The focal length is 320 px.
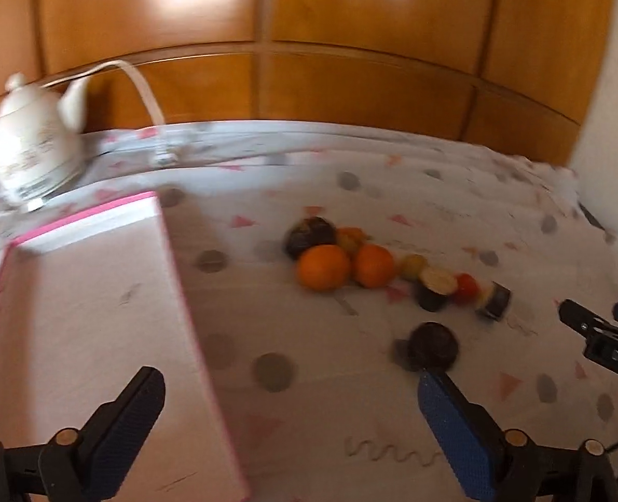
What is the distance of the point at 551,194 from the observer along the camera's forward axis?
0.483 m

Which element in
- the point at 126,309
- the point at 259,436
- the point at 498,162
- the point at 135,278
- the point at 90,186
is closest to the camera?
the point at 259,436

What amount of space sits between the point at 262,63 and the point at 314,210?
0.875 ft

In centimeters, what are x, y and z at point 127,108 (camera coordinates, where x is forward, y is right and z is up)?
(42.6, -29.1, 24.2)

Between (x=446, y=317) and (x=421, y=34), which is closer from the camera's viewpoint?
(x=446, y=317)

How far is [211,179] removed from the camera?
0.360m

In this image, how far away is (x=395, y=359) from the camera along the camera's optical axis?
0.225m

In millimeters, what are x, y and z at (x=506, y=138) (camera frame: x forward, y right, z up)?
(554, 419, 246)

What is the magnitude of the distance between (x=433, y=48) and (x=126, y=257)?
542 mm

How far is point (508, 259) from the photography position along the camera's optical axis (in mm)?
339

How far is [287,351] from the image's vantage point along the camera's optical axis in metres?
0.220

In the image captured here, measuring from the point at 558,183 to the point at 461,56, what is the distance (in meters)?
0.318

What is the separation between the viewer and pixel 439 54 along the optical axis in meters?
0.438

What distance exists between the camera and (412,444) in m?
0.173

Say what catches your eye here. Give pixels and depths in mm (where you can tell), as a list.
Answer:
- dark round fruit [435,345]: 213 mm
- pink-rimmed tray [181,311]
- white kettle [30,154]: 285 mm
- red tomato [467,287]: 268 mm

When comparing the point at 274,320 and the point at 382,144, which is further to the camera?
the point at 382,144

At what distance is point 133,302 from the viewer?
0.230m

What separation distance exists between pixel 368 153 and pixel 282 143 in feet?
0.423
